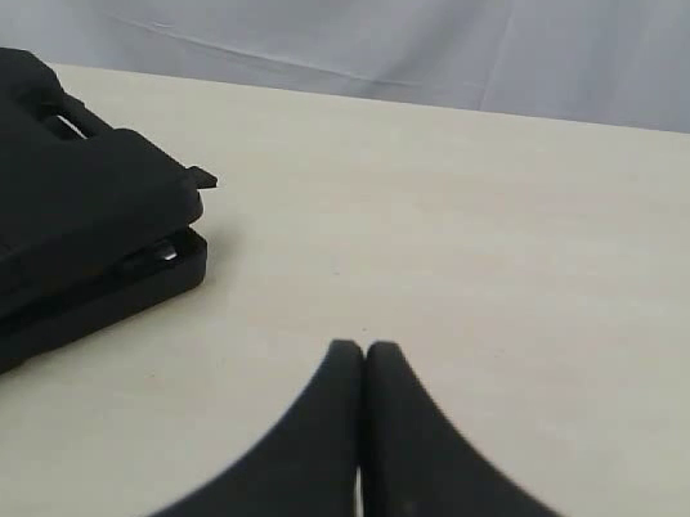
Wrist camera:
At what distance from the camera does pixel (345, 282) appear? Give it in m.
0.411 metres

Let me know the depth of pixel (298, 12). Give it in m.
0.812 metres

what depth is pixel (685, 266) at
Give it in m.
0.451 metres

How far apart are pixel (298, 12) and pixel (298, 508) in real space, point to point? Give it in m.
0.825 metres

I need the actual distance from pixel (345, 282) to pixel (509, 135), not the on-screen one. Give it in m.
0.273 metres

